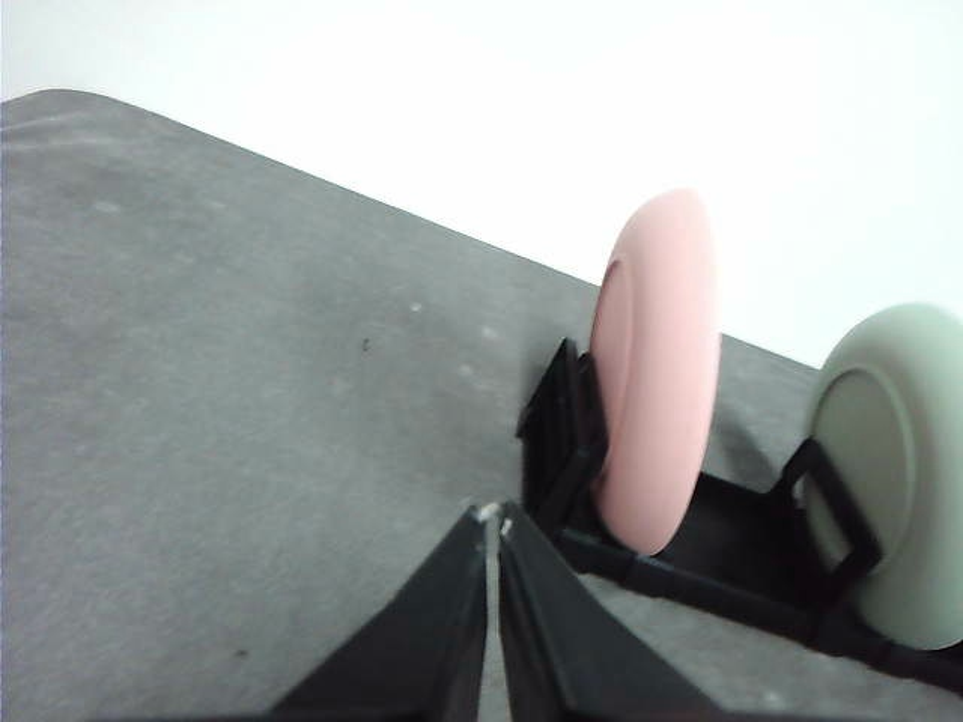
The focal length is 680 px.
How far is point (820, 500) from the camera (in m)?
0.444
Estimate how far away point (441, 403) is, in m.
0.464
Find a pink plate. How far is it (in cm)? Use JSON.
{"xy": [653, 331], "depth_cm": 30.3}
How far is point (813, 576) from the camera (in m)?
0.433
